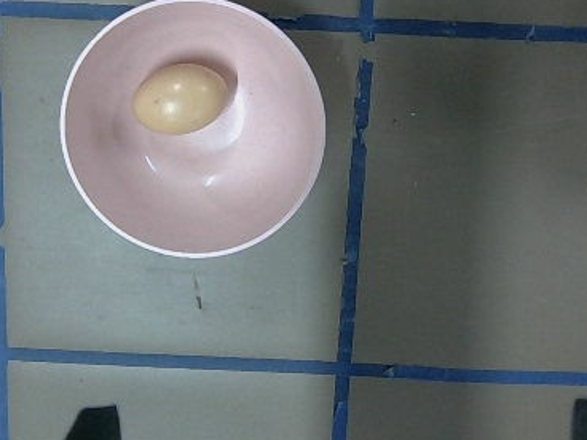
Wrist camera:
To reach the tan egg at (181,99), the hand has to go left.
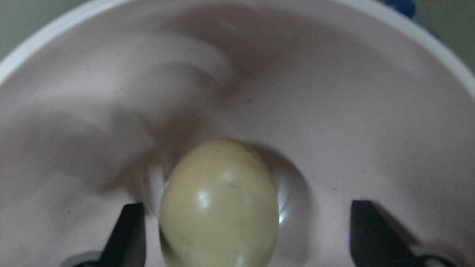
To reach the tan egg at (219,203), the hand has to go left.
